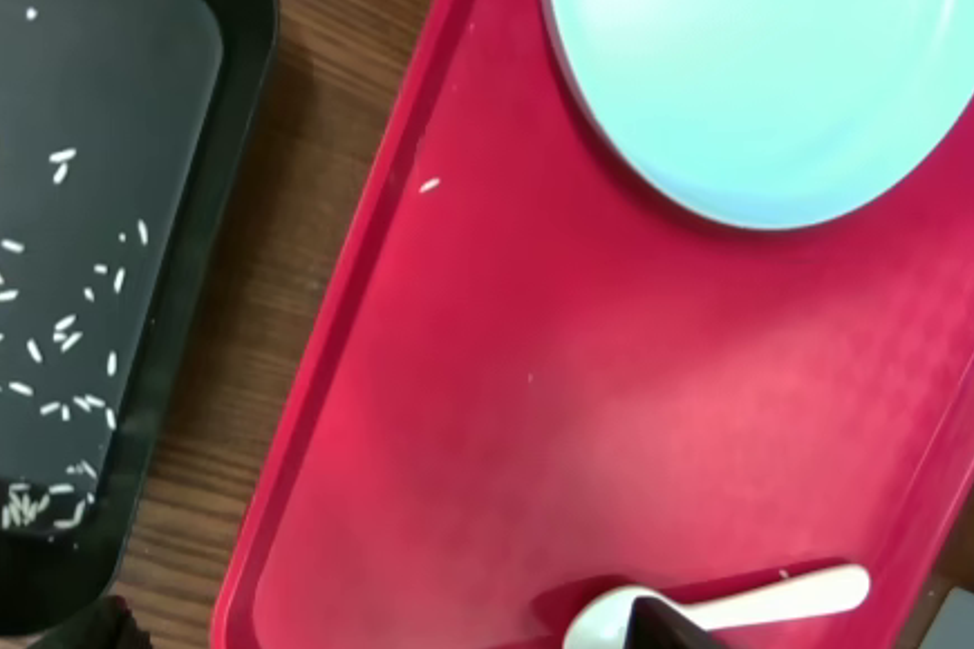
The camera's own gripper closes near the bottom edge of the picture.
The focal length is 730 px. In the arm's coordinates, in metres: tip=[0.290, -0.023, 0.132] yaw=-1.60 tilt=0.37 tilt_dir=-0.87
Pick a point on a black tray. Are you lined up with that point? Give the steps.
Black tray: pixel (173, 309)
Where the gripper would land: (258, 390)
Gap right in the picture ≈ -0.025 m
Gap up in the picture ≈ 0.029 m
Picture right, in the arm's axes = (cos(yaw), sin(yaw)) = (cos(-1.60), sin(-1.60)) = (-0.029, -1.000)
Picture up, in the arm's axes = (-sin(yaw), cos(yaw)) = (1.000, -0.029)
Move = gap right × picture right + gap up × picture up = -0.025 × (-0.029, -1.000) + 0.029 × (1.000, -0.029) = (0.030, 0.024) m
Target = tip + move = (0.290, -0.023) + (0.030, 0.024) = (0.320, 0.001) m
Length of the move = √(0.030² + 0.024²) = 0.038 m
Lined up (within 0.02 m)? 0.038 ≥ 0.02, so no
